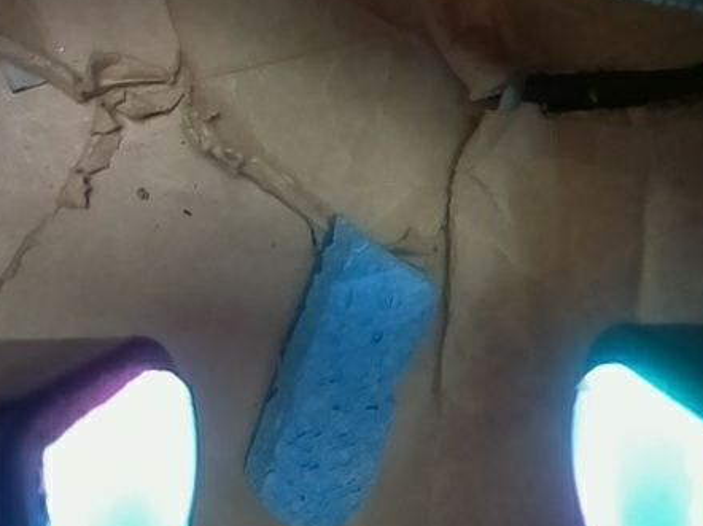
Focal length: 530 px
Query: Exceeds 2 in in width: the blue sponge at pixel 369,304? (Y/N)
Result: N
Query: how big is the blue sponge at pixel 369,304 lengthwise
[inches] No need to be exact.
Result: About 3 in
